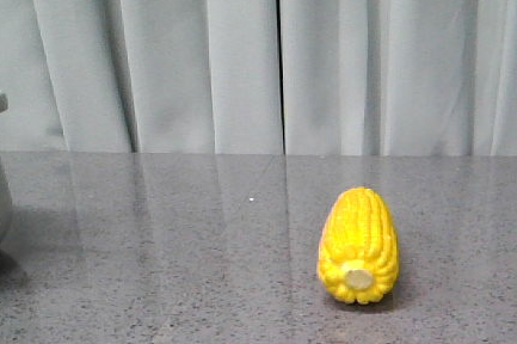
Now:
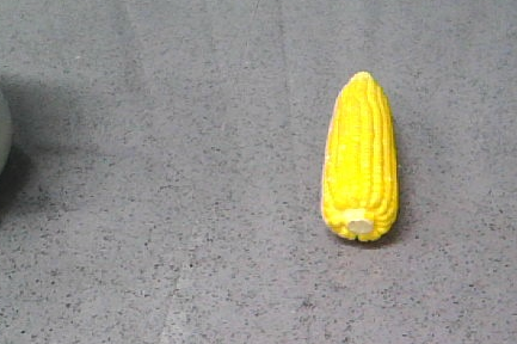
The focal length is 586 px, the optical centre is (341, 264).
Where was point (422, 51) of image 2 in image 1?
[416, 193]
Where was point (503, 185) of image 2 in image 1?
[508, 270]
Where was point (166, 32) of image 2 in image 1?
[178, 183]
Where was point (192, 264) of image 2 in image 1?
[173, 324]
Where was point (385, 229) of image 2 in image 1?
[385, 287]
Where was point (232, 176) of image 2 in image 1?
[226, 264]
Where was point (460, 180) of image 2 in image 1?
[462, 268]
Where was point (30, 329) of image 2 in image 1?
out of view
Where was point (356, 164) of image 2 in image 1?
[354, 226]
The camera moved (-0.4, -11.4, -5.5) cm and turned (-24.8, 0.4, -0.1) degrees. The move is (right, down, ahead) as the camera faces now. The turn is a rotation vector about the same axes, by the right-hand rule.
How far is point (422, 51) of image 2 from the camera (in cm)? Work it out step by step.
Match in image 1: (416, 193)
Lens distortion: small
With the camera's turn undone = (416, 193) rotated by (24.8, -0.4, 0.1) degrees = (424, -98)
Parallax in y = -98 - 51 = -149 px
Pixels from centre = -98 - 264 = -362 px
Depth = (focal length * move down - pixels from centre * move ahead) / parallax = (586 * (-11.4) - (-362) * (-5.5)) / (-149) = (-6680.4 - 1991) / (-149) = -8671.4 / (-149) = 58.2 cm
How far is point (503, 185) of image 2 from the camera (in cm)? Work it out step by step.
Match in image 1: (508, 270)
Lens distortion: small
With the camera's turn undone = (508, 270) rotated by (24.8, -0.4, 0.1) degrees = (520, 1)
Parallax in y = 1 - 185 = -184 px
Pixels from centre = 1 - 264 = -263 px
Depth = (focal length * move down - pixels from centre * move ahead) / parallax = (586 * (-11.4) - (-263) * (-5.5)) / (-184) = (-6680.4 - 1446.5) / (-184) = -8126.9 / (-184) = 44.2 cm
